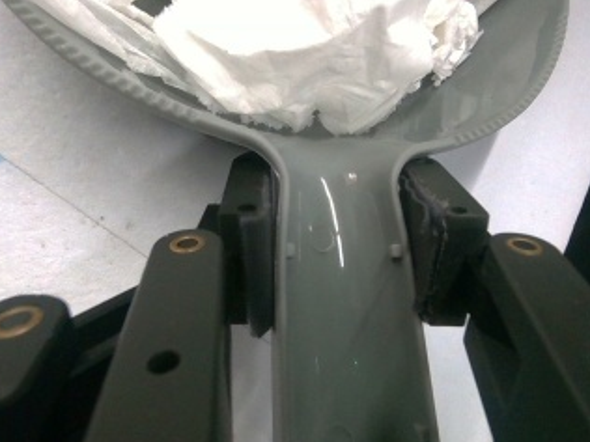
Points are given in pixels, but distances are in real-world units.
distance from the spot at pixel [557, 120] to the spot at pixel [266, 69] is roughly 12.9 centimetres
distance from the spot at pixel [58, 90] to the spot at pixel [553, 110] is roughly 17.5 centimetres
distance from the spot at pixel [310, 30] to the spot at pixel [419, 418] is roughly 8.2 centimetres
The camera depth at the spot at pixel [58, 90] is 11.3 centimetres.
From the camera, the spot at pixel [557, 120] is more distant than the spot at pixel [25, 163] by 5.1 centimetres.
